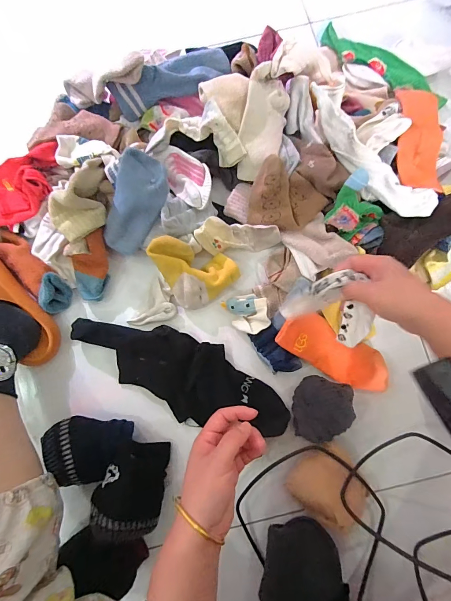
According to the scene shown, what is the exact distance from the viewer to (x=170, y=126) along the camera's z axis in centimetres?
48.1

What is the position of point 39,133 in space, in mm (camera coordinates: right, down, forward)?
(-304, -273, 518)

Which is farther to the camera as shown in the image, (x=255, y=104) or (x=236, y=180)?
(x=236, y=180)

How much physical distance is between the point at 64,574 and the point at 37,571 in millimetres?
41

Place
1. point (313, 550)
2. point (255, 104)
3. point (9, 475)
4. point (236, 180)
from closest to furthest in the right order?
point (9, 475) < point (313, 550) < point (255, 104) < point (236, 180)

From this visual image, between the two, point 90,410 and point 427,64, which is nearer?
point 90,410

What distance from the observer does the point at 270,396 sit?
472 mm

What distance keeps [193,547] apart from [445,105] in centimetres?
74.6

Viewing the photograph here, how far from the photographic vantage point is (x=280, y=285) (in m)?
0.495

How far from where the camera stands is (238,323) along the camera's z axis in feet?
1.602

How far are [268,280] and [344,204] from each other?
0.154 metres

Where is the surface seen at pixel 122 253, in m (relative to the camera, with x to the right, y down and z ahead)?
(-0.164, -0.075, 0.505)

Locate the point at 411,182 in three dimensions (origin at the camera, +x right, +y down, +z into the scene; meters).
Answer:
(0.273, -0.174, 0.465)

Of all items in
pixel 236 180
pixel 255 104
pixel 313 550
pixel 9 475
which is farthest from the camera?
pixel 236 180

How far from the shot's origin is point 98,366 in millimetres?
487

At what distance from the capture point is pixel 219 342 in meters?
0.486

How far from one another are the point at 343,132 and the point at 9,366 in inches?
21.86

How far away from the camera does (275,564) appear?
15.93 inches

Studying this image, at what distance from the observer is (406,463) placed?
458 mm

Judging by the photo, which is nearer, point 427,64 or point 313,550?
point 313,550

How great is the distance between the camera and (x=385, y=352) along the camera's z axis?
0.472 metres

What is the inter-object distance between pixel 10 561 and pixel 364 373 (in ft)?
1.508

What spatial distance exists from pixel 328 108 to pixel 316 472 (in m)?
0.492
